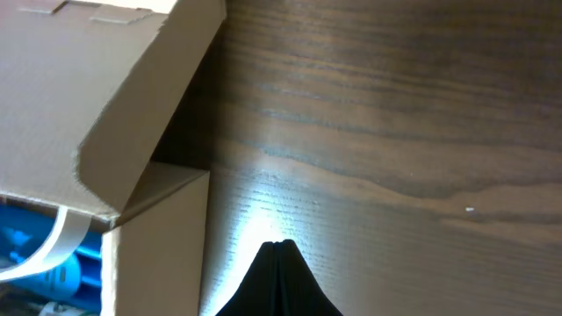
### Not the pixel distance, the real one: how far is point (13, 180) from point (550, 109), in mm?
Roughly 281 mm in a straight line.

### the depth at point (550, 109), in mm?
The camera is 167 mm from point (550, 109).

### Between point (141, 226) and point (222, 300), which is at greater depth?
Point (222, 300) is deeper.

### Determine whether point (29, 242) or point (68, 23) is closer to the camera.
Looks like point (68, 23).

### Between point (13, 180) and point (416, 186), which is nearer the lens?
Going with point (13, 180).

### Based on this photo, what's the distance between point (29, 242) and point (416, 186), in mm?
My estimate is 290 mm.

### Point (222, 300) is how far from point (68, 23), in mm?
Close to 225 mm.

